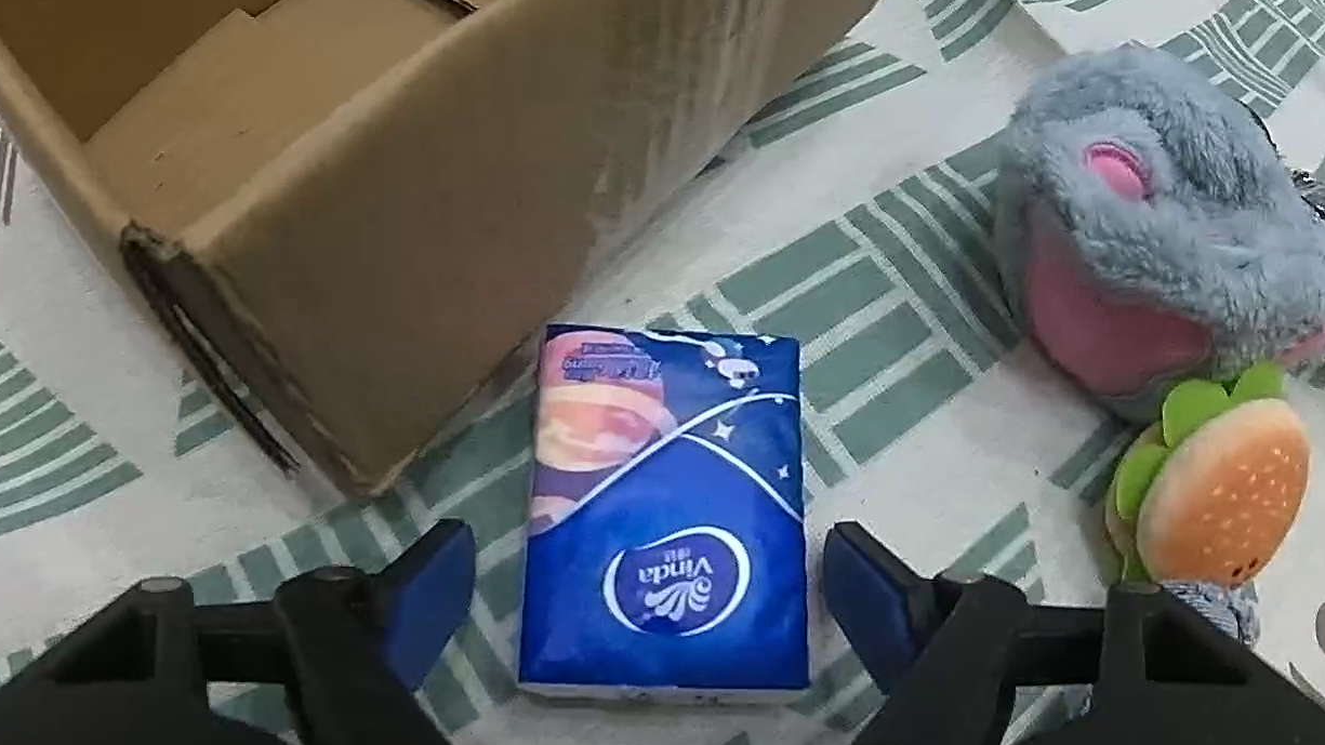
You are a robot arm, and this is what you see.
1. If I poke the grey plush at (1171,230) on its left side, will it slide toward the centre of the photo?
no
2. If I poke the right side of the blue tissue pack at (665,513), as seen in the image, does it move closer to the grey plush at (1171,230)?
no
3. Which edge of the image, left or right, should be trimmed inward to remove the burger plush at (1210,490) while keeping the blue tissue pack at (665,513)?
right
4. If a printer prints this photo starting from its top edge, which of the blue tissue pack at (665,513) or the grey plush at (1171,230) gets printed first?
the grey plush
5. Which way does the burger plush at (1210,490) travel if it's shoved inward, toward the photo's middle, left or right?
left
